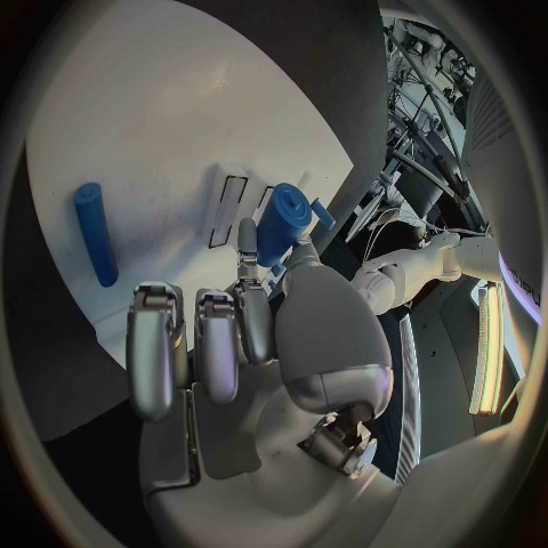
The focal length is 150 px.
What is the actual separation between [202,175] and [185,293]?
0.113m

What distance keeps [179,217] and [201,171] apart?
3.1 cm

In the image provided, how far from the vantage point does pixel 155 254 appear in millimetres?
99

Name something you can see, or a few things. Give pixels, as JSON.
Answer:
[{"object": "blue cylinder", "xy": [284, 224]}, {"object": "board", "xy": [148, 127]}, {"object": "blue peg", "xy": [96, 233]}]

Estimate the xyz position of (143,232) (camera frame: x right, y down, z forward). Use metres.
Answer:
(-0.084, -0.022, 0.081)

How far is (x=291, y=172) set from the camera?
15.2 centimetres

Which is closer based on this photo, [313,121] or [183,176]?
[183,176]

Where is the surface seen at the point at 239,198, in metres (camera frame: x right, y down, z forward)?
(-0.023, -0.046, 0.110)

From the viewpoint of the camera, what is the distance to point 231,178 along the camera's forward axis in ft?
0.306

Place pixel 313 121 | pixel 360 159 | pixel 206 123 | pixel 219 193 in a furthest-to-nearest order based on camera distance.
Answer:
1. pixel 360 159
2. pixel 313 121
3. pixel 219 193
4. pixel 206 123

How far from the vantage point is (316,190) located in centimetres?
21.5

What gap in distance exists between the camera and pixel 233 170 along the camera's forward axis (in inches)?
3.77

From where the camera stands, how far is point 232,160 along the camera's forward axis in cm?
9.7

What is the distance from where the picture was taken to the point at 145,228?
0.081 m

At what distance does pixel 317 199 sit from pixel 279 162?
0.113 metres

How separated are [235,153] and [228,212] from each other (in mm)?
37

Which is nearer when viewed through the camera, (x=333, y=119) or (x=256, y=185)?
(x=256, y=185)

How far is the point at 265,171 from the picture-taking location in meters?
0.126
